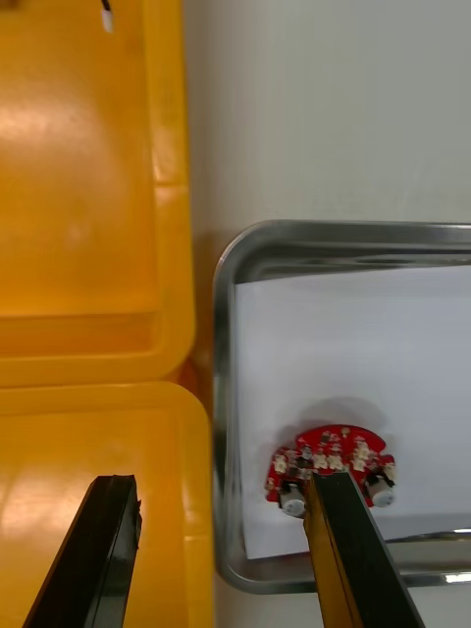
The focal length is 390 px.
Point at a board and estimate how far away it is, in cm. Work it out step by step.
Position in the image: (335, 456)
Endpoints: (267, 477), (393, 460)
Size in the image = √((393 − 267)² + (477 − 460)²) = 127 px
True size ≈ 9.1 cm
Distance from the camera = focal length × true size / size in the image = 390 × 9.1 / 127 = 27.9 cm
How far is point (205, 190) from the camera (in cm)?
23.8
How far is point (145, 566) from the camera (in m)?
0.29
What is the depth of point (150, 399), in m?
0.19
